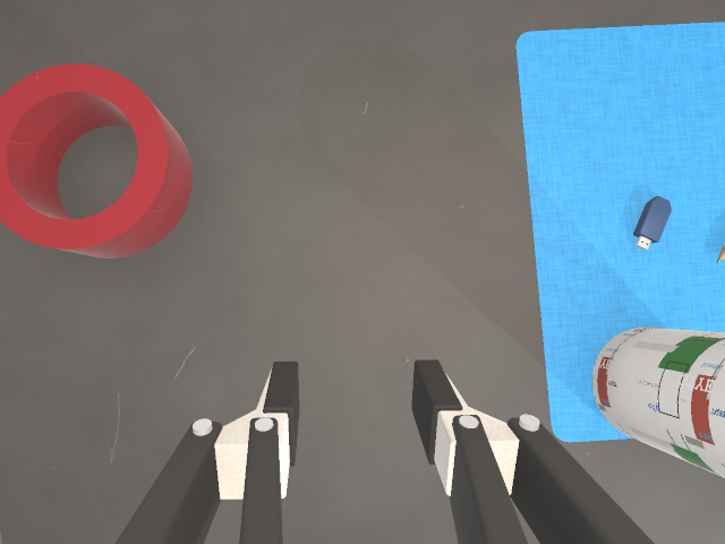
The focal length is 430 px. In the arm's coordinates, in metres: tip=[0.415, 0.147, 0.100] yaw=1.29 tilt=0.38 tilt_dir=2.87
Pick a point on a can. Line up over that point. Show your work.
Can: at (715, 404)
Going straight down, the gripper lands at: (340, 344)
Error right in the picture: about 0.168 m
Error up in the picture: about -0.019 m
Picture right, in the arm's axes = (cos(yaw), sin(yaw)) = (cos(1.29), sin(1.29)) = (0.277, 0.961)
Picture up, in the arm's axes = (-sin(yaw), cos(yaw)) = (-0.961, 0.277)
Move = error right * picture right + error up * picture up = 0.168 * (0.277, 0.961) + (-0.019) * (-0.961, 0.277) = (0.065, 0.156) m
New position = tip + move = (0.415, 0.147) + (0.065, 0.156) = (0.480, 0.303) m
Distance to move = sqrt(0.065^2 + 0.156^2) = 0.169 m
Already lined up (within 0.02 m)? 0.169 >= 0.02, so no
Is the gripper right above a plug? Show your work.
Plug: at (653, 221)
Going straight down, the gripper lands at: (340, 344)
Error right in the picture: about 0.212 m
Error up in the picture: about 0.081 m
Picture right, in the arm's axes = (cos(yaw), sin(yaw)) = (cos(1.29), sin(1.29)) = (0.277, 0.961)
Picture up, in the arm's axes = (-sin(yaw), cos(yaw)) = (-0.961, 0.277)
Move = error right * picture right + error up * picture up = 0.212 * (0.277, 0.961) + 0.081 * (-0.961, 0.277) = (-0.019, 0.226) m
New position = tip + move = (0.415, 0.147) + (-0.019, 0.226) = (0.396, 0.373) m
Distance to move = sqrt((-0.019)^2 + 0.226^2) = 0.227 m
Lined up (within 0.02 m)? 0.227 >= 0.02, so no
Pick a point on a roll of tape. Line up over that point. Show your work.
Roll of tape: at (40, 146)
Going straight down, the gripper lands at: (340, 344)
Error right in the picture: about -0.190 m
Error up in the picture: about 0.129 m
Picture right, in the arm's axes = (cos(yaw), sin(yaw)) = (cos(1.29), sin(1.29)) = (0.277, 0.961)
Picture up, in the arm's axes = (-sin(yaw), cos(yaw)) = (-0.961, 0.277)
Move = error right * picture right + error up * picture up = -0.190 * (0.277, 0.961) + 0.129 * (-0.961, 0.277) = (-0.177, -0.147) m
New position = tip + move = (0.415, 0.147) + (-0.177, -0.147) = (0.238, 0.000) m
Distance to move = sqrt((-0.177)^2 + (-0.147)^2) = 0.230 m
Already lined up (within 0.02 m)? 0.230 >= 0.02, so no
